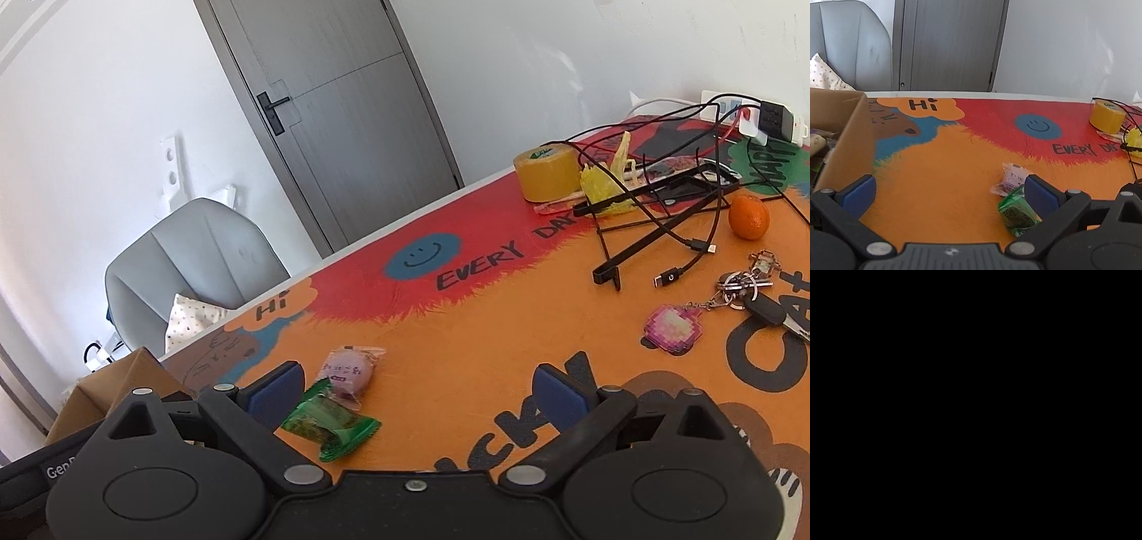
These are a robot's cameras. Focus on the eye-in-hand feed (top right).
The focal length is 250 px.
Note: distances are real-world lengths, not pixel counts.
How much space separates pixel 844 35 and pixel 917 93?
0.496 metres

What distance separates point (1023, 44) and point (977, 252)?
5.454 ft

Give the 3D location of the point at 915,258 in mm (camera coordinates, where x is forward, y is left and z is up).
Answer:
(56, 15, -32)

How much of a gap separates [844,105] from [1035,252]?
23.7 centimetres

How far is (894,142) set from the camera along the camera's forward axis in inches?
13.14

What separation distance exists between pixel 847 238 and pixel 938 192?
216mm

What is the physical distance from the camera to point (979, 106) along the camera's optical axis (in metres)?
0.474

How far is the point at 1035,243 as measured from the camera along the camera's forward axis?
6.7 cm

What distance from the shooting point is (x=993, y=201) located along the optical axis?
0.907 ft

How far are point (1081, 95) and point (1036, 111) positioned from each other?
695 millimetres

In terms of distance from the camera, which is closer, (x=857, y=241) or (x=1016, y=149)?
(x=857, y=241)

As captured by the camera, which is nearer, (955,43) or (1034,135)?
(1034,135)

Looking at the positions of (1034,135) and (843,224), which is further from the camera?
(1034,135)

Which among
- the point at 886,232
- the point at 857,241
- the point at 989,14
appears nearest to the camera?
the point at 857,241

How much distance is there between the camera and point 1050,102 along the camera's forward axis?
0.560 metres

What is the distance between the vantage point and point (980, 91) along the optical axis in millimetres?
2108

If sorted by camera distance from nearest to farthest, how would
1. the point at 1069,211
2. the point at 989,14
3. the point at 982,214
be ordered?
the point at 1069,211 < the point at 982,214 < the point at 989,14

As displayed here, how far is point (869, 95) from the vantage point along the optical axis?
17.15 inches

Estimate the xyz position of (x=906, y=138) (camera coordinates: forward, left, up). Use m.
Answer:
(0.347, 0.101, -0.005)

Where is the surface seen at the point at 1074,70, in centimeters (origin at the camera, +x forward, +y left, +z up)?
(110.0, -49.0, 30.7)

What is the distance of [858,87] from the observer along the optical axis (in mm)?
808

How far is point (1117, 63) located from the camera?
0.842 meters

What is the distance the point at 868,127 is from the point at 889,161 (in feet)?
0.252
